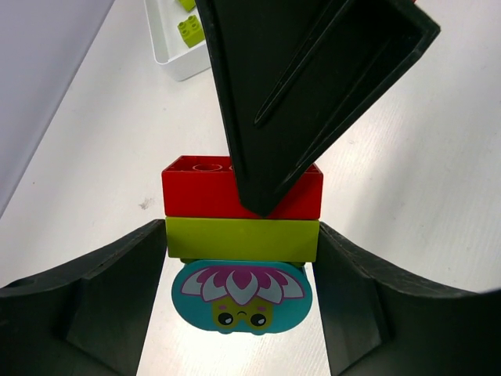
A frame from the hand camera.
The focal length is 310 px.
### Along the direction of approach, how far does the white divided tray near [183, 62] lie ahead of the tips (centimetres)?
About 31.4 cm.

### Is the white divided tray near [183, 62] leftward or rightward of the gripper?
Left.

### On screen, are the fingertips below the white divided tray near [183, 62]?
Yes.

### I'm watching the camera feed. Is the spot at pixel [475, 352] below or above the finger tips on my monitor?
Below.

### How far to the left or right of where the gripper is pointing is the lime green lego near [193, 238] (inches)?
Left by 0.7 in.

